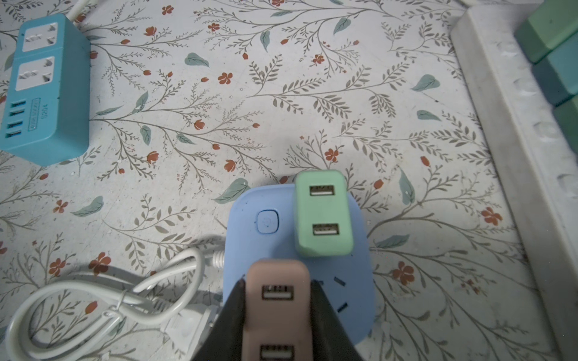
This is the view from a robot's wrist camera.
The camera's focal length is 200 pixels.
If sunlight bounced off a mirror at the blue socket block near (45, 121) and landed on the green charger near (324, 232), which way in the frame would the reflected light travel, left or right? Right.
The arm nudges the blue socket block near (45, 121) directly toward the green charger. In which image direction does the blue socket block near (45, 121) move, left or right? Right.
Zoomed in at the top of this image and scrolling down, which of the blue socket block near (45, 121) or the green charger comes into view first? The blue socket block.
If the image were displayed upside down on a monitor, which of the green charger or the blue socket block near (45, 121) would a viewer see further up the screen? The green charger.
